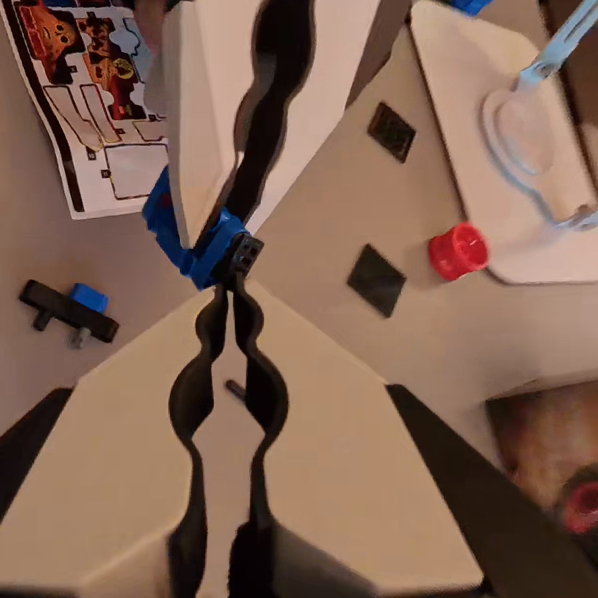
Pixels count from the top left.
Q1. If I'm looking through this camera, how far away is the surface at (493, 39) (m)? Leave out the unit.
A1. 0.475

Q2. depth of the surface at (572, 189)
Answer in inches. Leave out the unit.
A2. 18.2

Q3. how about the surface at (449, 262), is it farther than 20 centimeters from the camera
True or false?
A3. true

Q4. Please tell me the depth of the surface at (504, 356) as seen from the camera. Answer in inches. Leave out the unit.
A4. 13.9

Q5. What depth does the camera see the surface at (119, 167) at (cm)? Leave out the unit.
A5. 23.5

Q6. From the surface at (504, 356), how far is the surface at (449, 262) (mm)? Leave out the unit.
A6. 72

